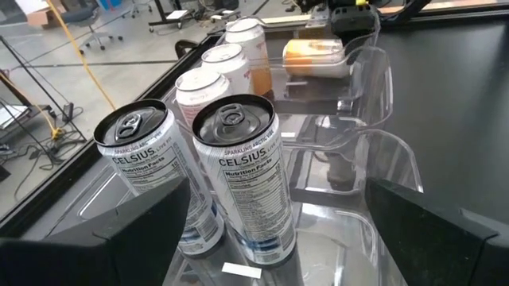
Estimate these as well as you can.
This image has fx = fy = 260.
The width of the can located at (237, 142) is 5.1 centimetres.
